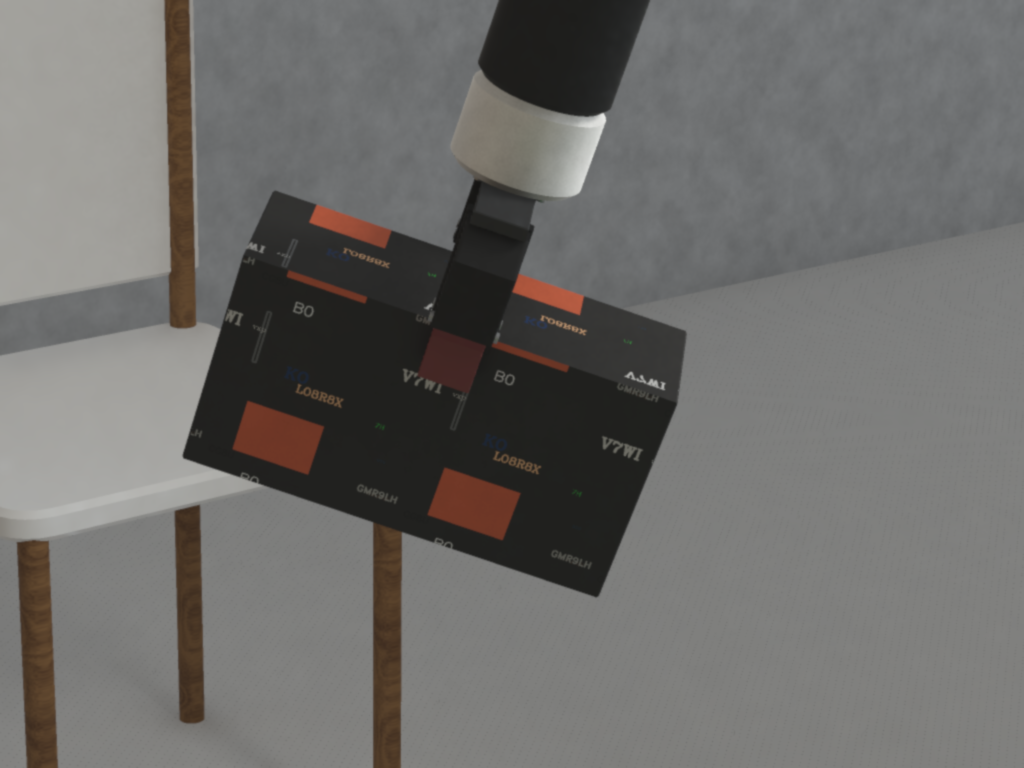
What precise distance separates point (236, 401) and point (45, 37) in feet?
5.428

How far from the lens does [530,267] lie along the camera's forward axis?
4.401 m

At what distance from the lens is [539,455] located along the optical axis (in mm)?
1129

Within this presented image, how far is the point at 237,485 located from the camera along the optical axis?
250.5 centimetres

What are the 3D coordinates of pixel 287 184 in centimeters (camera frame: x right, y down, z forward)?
(-33.4, -29.6, 407.0)

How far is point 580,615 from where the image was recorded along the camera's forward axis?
10.960 ft

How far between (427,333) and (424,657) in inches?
84.16

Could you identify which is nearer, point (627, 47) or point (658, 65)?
point (627, 47)

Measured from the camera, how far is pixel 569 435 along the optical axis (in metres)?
1.123

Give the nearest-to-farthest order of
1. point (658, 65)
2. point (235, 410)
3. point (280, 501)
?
point (235, 410), point (280, 501), point (658, 65)

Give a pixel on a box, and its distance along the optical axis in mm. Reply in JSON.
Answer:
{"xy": [415, 441], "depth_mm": 1133}

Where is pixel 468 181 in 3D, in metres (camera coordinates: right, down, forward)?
(-0.068, -0.316, 4.277)

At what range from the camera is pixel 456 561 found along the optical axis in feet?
11.472

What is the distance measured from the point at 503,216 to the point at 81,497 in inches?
55.75

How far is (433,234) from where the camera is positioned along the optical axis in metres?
4.263

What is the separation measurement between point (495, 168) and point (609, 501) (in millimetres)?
149

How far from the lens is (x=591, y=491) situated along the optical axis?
1.134 metres

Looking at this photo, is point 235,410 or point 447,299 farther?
point 235,410
